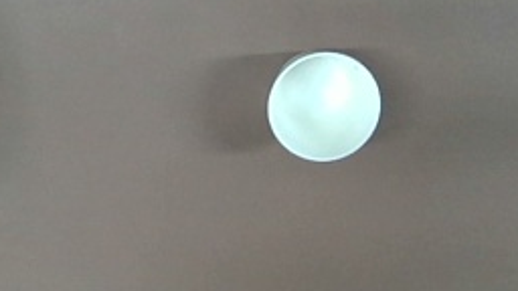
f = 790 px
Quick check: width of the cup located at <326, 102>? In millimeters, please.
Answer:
Approx. 77 mm.
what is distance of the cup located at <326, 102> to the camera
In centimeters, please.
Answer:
Approx. 56.3 cm.
